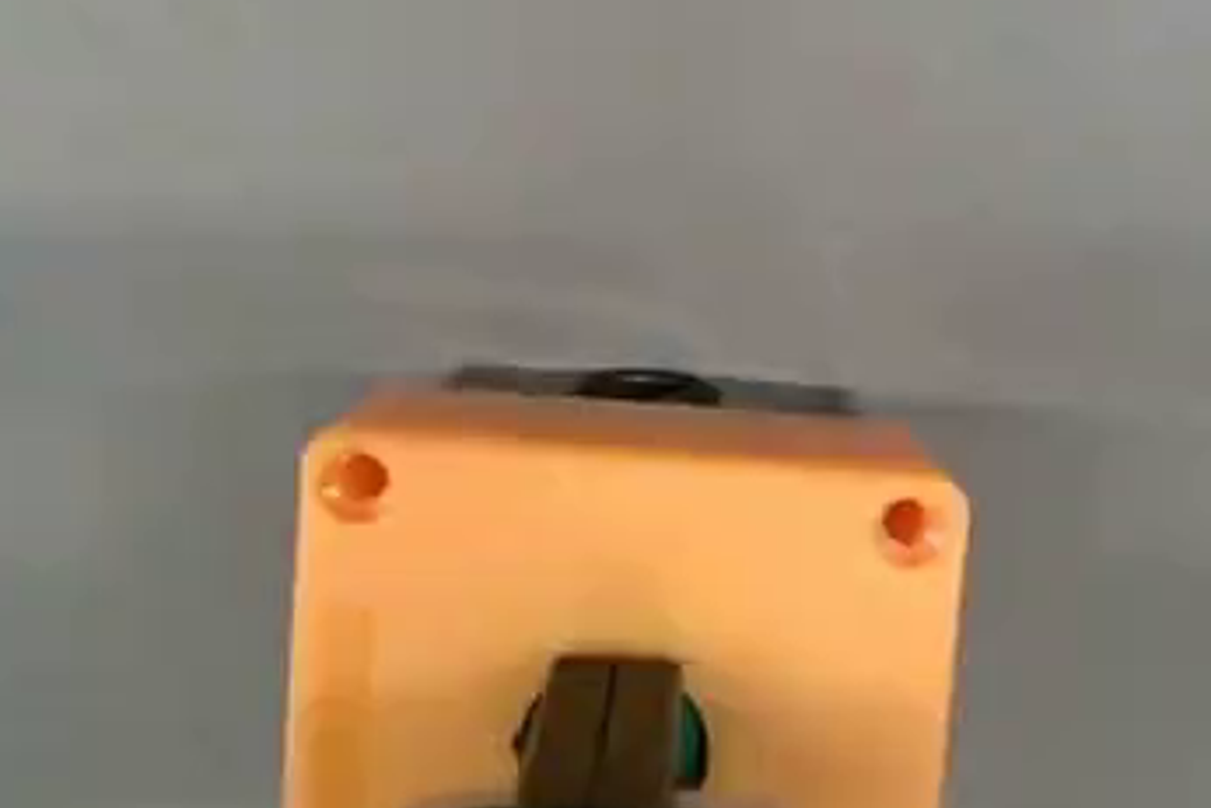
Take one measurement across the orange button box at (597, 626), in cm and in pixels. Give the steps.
Physical size: about 8.1 cm
Edge pixels: (290, 616), (958, 638)
Apparent size = sqrt((958 - 290)^2 + (638 - 616)^2) = 668 px
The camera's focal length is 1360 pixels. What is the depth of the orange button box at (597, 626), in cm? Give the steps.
Distance = focal length * physical size / apparent size = 1360 * 8.1 / 668 = 16.5 cm
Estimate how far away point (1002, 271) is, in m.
0.223
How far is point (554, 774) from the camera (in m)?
0.128
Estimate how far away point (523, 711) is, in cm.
16.7
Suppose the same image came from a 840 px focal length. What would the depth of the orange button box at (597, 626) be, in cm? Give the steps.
Distance = focal length * physical size / apparent size = 840 * 8.1 / 668 = 10.2 cm
